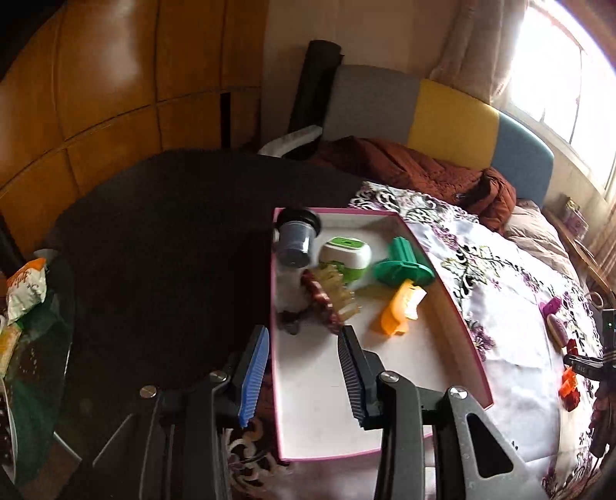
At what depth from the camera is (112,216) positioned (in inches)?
13.64

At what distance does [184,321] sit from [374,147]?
793 millimetres

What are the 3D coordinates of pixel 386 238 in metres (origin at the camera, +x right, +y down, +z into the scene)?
(0.124, -0.045, 0.335)

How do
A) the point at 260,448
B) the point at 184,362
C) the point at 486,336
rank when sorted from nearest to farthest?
1. the point at 260,448
2. the point at 184,362
3. the point at 486,336

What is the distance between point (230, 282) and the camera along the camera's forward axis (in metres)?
0.260

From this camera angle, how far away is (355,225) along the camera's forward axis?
0.345 m

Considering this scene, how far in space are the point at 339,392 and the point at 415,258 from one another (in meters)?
0.199

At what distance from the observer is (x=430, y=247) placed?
12.98 inches

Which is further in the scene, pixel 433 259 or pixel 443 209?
pixel 443 209

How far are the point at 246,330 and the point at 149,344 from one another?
0.105 m

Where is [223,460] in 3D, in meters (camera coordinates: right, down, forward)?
(-0.022, 0.053, 0.046)

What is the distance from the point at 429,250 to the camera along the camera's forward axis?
324mm

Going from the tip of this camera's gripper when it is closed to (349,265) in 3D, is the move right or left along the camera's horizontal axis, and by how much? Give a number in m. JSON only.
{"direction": "right", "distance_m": 0.046}

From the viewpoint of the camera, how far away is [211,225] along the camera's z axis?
0.334 m

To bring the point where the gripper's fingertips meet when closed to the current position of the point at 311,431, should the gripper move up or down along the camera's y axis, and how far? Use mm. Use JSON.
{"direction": "down", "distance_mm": 92}

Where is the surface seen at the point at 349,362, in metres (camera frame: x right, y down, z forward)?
(0.020, 0.039, 0.092)

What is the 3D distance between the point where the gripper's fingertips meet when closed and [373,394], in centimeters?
6.5

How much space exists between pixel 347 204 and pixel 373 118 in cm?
70.5

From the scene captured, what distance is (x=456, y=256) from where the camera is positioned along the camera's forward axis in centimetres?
33.5

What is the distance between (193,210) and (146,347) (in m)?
0.247

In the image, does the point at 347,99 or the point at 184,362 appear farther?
the point at 347,99

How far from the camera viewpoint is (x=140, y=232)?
315 millimetres

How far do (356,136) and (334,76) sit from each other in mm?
329

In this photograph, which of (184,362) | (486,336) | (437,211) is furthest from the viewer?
(437,211)

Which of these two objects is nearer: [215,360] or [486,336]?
[215,360]

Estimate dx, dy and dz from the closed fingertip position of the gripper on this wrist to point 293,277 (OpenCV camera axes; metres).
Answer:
(-0.010, -0.025, 0.135)

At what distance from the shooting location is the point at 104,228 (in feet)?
1.056
